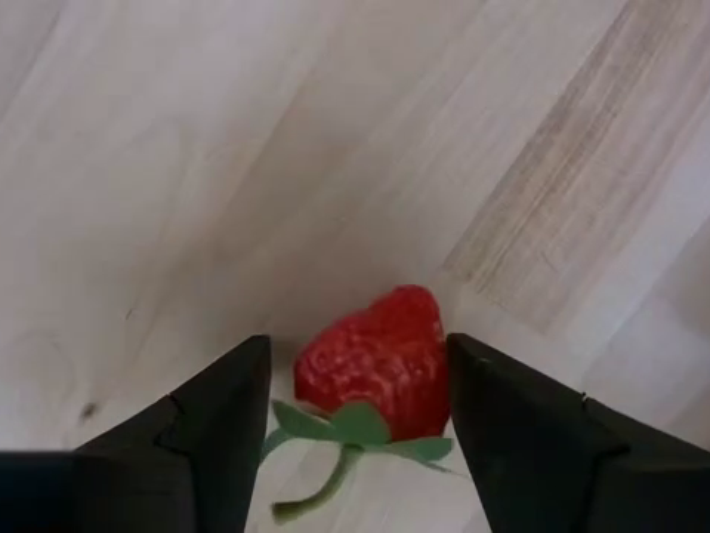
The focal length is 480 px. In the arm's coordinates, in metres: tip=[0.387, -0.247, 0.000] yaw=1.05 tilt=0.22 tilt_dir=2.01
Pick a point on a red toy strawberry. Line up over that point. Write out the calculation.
Red toy strawberry: at (376, 375)
Spot straight below the gripper: (346, 355)
Error right in the image ≈ 0.002 m
Error up in the image ≈ 0.003 m
Image right, in the arm's axes = (cos(yaw), sin(yaw)) = (cos(1.05), sin(1.05)) = (0.498, 0.867)
Image up, in the arm's axes = (-sin(yaw), cos(yaw)) = (-0.867, 0.498)
Move = error right · image right + error up · image up = 0.002 · (0.498, 0.867) + 0.003 · (-0.867, 0.498) = (-0.002, 0.003) m
Goal = tip + move = (0.387, -0.247) + (-0.002, 0.003) = (0.385, -0.244) m
Distance to move = √((-0.002)² + 0.003²) = 0.004 m
Lined up to begin with (within 0.02 m)? 0.004 < 0.02, so yes
